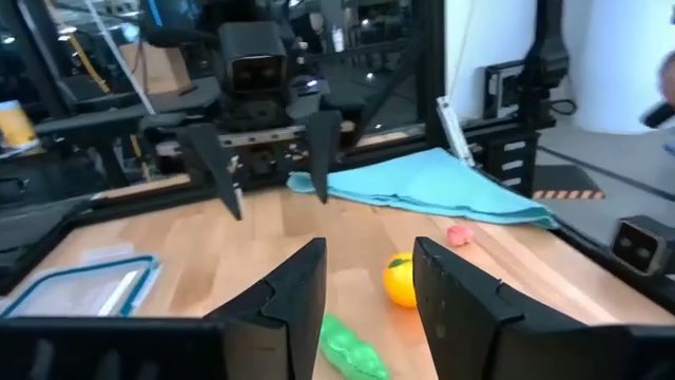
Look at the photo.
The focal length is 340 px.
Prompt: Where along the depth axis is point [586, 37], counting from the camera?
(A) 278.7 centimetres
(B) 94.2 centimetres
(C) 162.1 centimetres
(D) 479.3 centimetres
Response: (A) 278.7 centimetres

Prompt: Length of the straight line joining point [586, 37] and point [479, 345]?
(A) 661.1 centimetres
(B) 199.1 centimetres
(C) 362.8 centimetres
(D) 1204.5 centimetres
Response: (C) 362.8 centimetres

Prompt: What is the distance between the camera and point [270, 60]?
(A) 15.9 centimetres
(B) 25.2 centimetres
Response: (B) 25.2 centimetres

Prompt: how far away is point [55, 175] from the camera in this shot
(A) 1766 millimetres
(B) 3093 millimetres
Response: (B) 3093 millimetres

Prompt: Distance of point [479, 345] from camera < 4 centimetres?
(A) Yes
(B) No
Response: (B) No

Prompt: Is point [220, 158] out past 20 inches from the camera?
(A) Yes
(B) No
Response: (B) No

